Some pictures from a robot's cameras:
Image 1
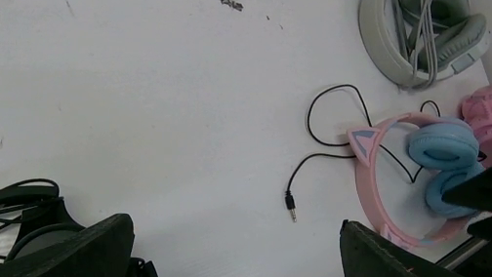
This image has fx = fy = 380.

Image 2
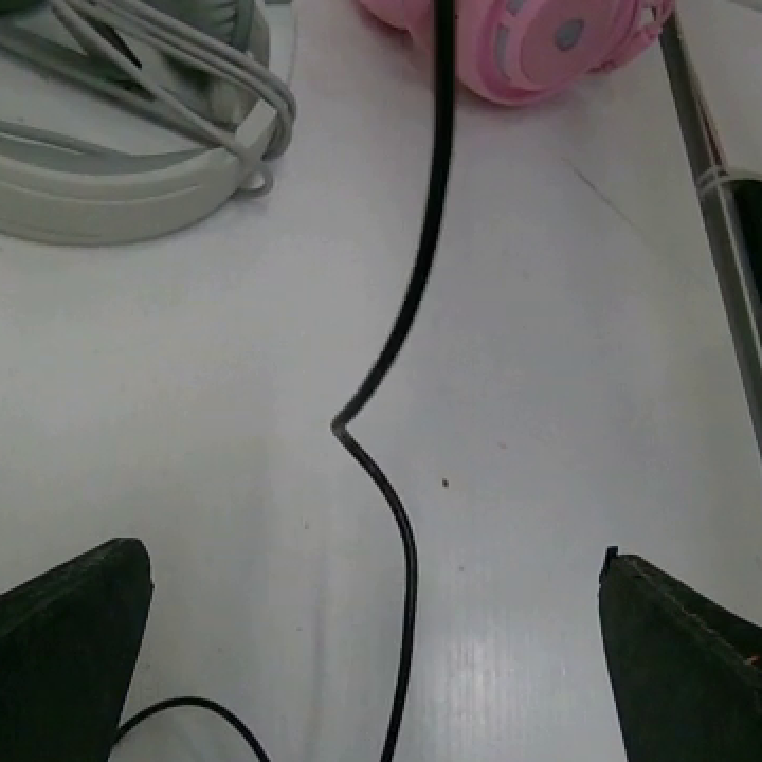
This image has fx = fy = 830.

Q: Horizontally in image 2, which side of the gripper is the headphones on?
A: left
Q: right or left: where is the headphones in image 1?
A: right
